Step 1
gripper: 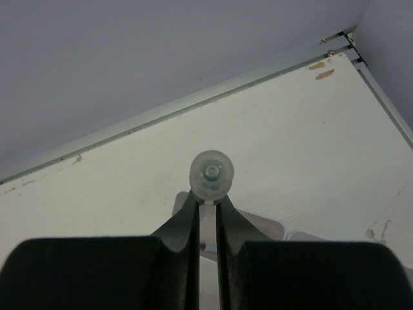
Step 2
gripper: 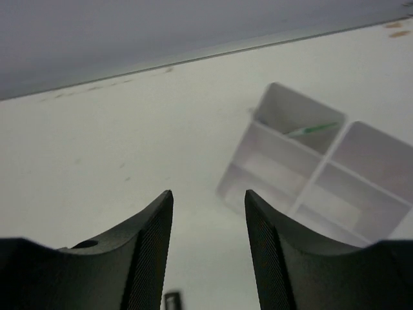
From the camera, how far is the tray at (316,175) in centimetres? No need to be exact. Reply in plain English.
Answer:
The range from the camera to the tray at (316,175) is 28 centimeters.
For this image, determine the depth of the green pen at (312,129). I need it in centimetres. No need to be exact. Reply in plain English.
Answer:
Measured from the camera, the green pen at (312,129) is 29 centimeters away.
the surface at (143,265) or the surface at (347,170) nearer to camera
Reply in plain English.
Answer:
When the surface at (143,265) and the surface at (347,170) are compared by distance to the camera, the closer is the surface at (143,265).
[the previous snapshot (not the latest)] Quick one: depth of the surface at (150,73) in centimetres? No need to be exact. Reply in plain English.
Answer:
The distance between the camera and the surface at (150,73) comes out to 35 centimeters.
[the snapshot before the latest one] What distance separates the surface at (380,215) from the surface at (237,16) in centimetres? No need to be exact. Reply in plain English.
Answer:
The distance separating the surface at (380,215) and the surface at (237,16) is roughly 31 centimeters.
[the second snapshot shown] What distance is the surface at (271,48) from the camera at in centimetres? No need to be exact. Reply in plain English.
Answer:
Measured from the camera, the surface at (271,48) is 45 centimeters away.
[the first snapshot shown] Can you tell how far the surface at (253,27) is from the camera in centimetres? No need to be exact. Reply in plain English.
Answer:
The estimated depth of the surface at (253,27) from the camera is 34 centimeters.
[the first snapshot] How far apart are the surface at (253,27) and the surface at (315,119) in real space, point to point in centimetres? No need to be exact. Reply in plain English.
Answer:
Measured in 3D, the distance from the surface at (253,27) to the surface at (315,119) is 15 centimeters.
